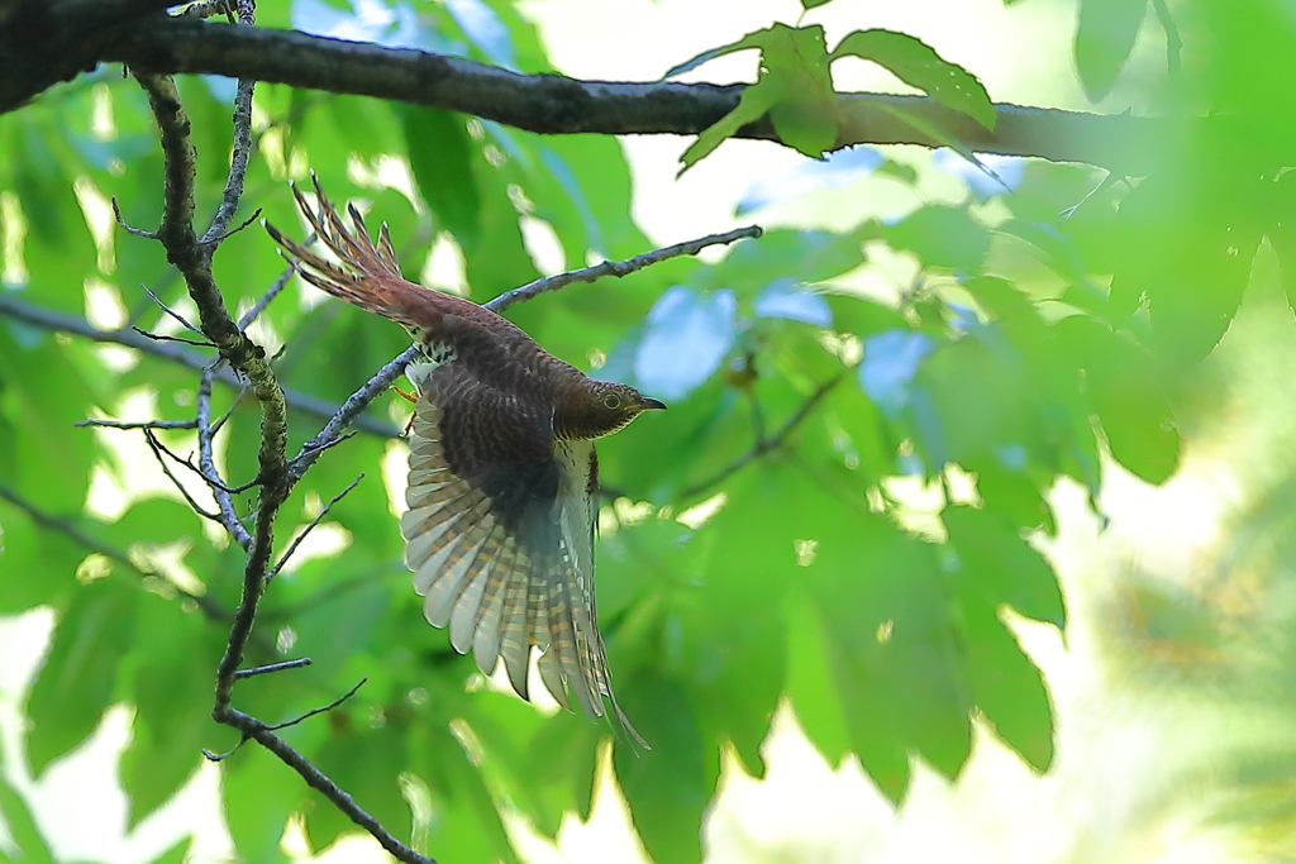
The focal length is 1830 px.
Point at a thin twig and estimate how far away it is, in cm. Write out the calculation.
Position in the image: (618, 267)
Edges: (484, 304), (758, 228)
Apparent size = sqrt((758 - 484)^2 + (304 - 228)^2) = 284 px
Physical size ≈ 10.6 cm
Distance from the camera = focal length * physical size / apparent size = 1830 * 10.6 / 284 = 68.3 cm
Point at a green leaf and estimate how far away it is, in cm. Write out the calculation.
Position in the image: (892, 650)
Edges: (858, 516), (903, 793)
Apparent size = sqrt((903 - 858)^2 + (793 - 516)^2) = 281 px
Physical size ≈ 14.7 cm
Distance from the camera = focal length * physical size / apparent size = 1830 * 14.7 / 281 = 95.7 cm
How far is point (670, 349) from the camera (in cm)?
91.7
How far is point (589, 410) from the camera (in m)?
0.64
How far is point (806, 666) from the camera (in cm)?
112.5
